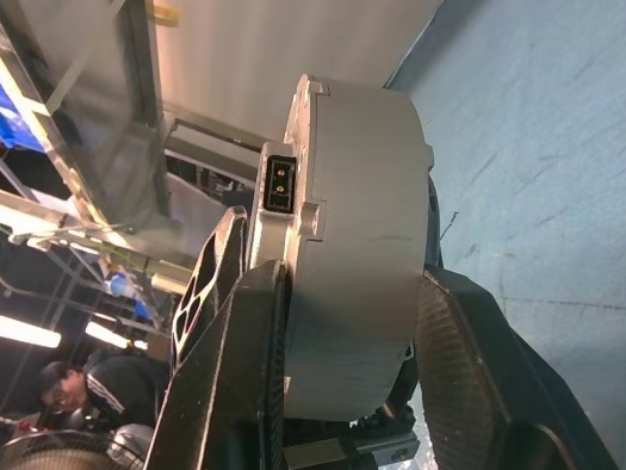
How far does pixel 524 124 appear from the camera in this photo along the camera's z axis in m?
0.309

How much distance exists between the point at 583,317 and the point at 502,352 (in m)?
0.165

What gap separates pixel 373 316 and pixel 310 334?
0.013 metres

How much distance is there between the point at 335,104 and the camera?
104 mm

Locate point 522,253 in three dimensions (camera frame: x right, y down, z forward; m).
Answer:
(0.115, 0.010, 0.263)

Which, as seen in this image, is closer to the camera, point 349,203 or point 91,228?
point 349,203

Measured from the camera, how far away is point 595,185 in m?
0.227

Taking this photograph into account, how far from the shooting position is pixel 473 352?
0.069 meters

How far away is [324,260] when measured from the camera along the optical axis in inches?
3.57

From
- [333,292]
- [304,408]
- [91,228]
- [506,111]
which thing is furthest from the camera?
[91,228]

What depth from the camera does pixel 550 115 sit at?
0.931 feet

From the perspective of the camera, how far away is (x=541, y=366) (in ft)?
0.230

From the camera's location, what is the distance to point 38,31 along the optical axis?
1.414 ft

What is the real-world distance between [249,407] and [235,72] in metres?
0.887

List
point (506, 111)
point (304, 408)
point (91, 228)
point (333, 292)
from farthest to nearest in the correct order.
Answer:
point (91, 228)
point (506, 111)
point (304, 408)
point (333, 292)

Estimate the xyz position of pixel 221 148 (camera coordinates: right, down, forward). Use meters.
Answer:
(-0.221, -0.208, 1.123)

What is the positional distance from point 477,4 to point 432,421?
19.57 inches

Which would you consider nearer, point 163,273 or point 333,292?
point 333,292

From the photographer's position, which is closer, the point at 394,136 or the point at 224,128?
the point at 394,136

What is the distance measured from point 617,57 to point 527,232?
0.099m

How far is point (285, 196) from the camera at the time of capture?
105 mm

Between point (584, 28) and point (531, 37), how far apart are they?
2.56 inches

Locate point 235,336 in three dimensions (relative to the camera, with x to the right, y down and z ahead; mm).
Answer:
(-12, 15, 71)
